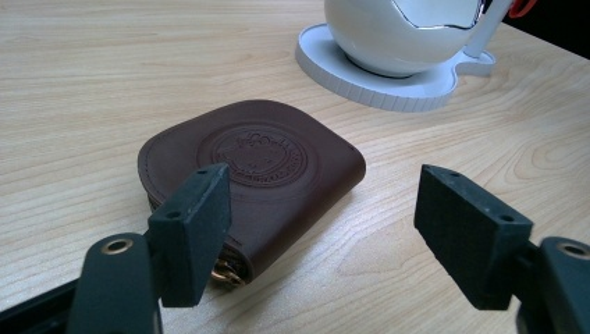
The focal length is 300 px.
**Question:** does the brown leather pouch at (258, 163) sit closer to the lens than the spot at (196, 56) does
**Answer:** yes

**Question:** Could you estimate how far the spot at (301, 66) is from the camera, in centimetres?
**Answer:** 29.5 centimetres

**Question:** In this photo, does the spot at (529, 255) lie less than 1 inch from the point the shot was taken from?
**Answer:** no

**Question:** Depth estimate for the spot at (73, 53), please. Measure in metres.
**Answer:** 0.246 metres

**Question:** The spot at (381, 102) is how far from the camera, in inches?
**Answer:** 10.3 inches

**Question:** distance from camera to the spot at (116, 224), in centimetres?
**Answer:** 14.6 centimetres

